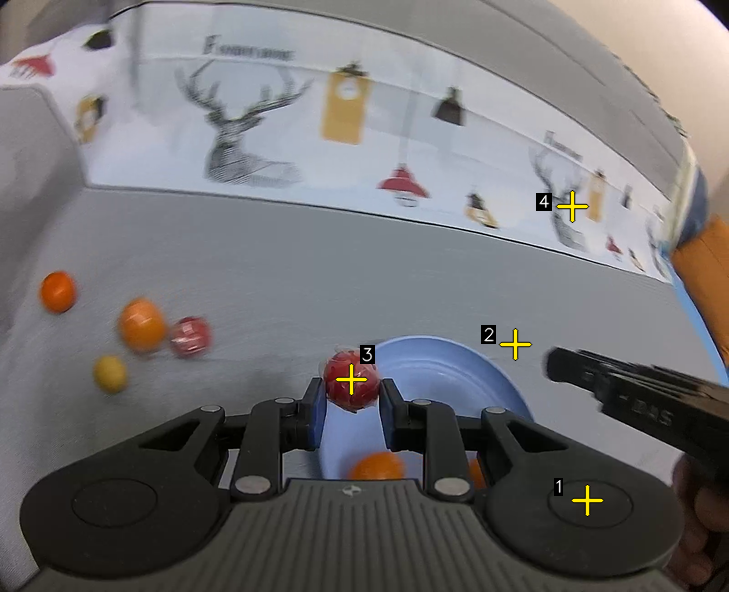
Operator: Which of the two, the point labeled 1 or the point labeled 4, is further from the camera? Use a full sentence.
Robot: In terms of distance to the camera, between the point labeled 1 and the point labeled 4 the larger belongs to the point labeled 4.
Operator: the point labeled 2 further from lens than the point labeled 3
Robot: Yes
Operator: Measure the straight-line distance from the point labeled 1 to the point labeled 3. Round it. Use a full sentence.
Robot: Going straight from the point labeled 1 to the point labeled 3 covers 11 centimeters.
